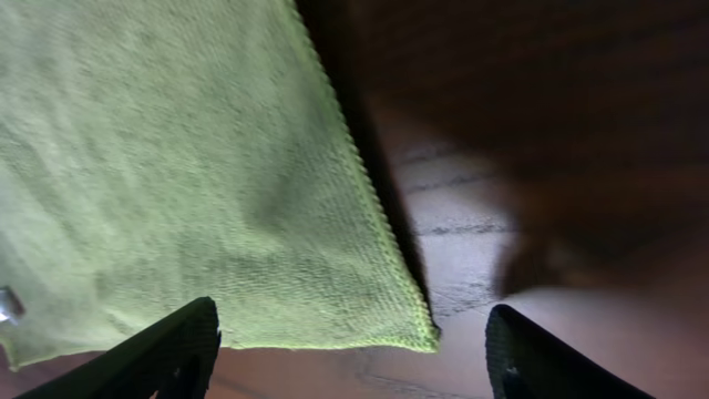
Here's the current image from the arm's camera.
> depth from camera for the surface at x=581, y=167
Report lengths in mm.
81 millimeters.
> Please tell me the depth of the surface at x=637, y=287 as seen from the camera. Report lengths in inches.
I'd say 3.4 inches.
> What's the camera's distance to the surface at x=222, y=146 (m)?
Roughly 0.119 meters.
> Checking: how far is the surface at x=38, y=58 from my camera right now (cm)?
That's 13.7 centimeters.
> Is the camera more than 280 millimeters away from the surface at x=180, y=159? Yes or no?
no
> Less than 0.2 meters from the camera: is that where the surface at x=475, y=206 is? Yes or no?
yes
